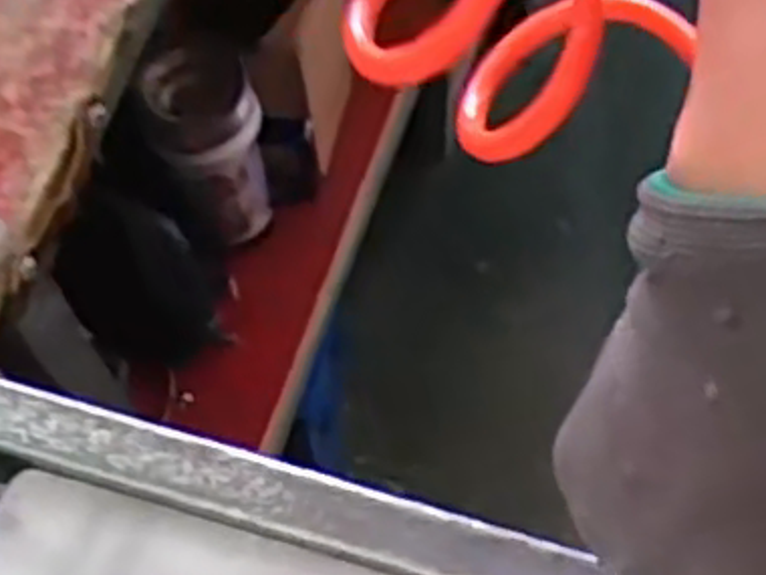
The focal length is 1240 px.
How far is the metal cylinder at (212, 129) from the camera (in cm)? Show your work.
Opposite edges: (175, 47), (246, 243)
True span ≈ 15.2 cm
Span in pixels = √((246 − 175)² + (243 − 47)²) = 208 px
Distance = focal length × true span / span in pixels = 1240 × 15.2 / 208 = 90.6 cm
